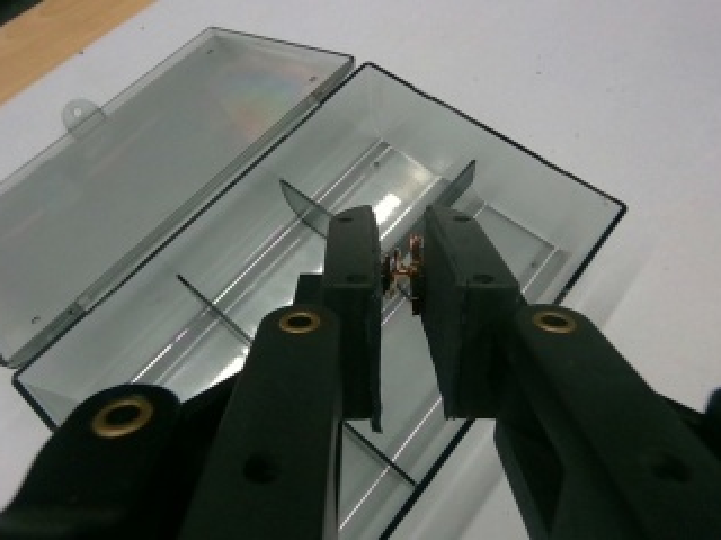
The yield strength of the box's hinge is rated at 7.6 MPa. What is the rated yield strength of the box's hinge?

7.6 MPa

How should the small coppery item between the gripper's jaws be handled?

Hold it gently but steadily so that it doesn't bend or slip out.

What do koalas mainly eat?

Koalas mainly eat eucalyptus leaves.

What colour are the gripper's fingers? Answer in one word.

Black

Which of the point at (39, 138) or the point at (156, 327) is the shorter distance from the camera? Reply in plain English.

Between the point at (39, 138) and the point at (156, 327), the one more in the foreground is the point at (156, 327).

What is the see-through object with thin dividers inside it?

It is a clear plastic compartment box with a hinged lid.

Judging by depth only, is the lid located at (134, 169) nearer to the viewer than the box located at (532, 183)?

no

